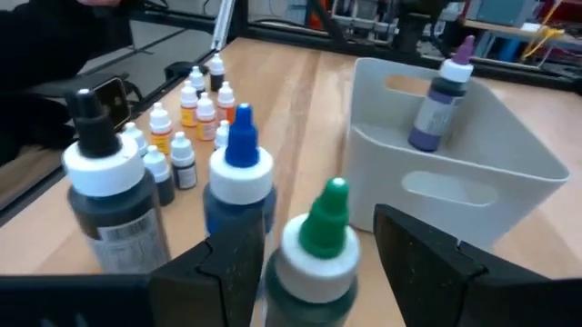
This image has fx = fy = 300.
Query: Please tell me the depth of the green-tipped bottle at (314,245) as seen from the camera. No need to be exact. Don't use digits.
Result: nine centimetres
